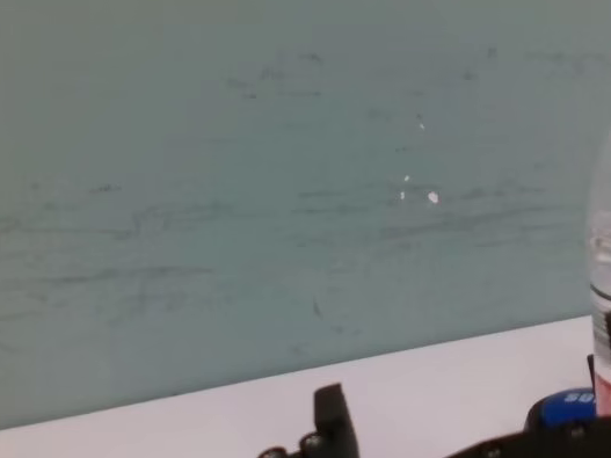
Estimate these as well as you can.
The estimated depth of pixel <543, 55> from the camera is fifty-six centimetres.
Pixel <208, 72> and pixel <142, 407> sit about twenty-five centimetres from each other.
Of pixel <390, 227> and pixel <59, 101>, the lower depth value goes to pixel <59, 101>.
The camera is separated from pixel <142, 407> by fifty-two centimetres.
